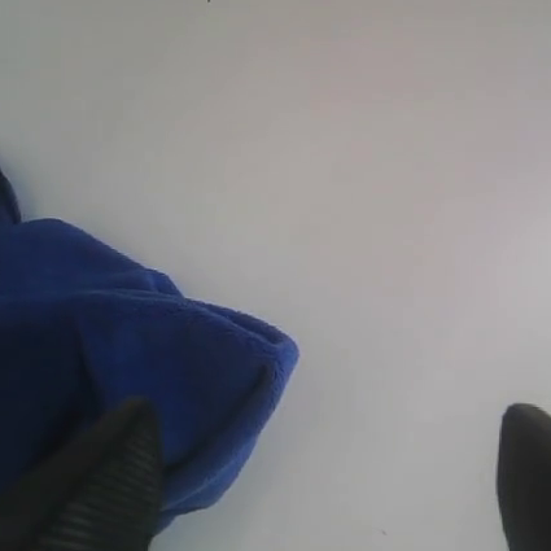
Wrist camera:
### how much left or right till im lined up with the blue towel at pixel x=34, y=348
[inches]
It's 5.1 in left.

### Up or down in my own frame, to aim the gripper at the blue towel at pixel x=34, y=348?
You'd move down.

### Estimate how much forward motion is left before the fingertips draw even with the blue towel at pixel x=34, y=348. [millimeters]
162 mm or so.

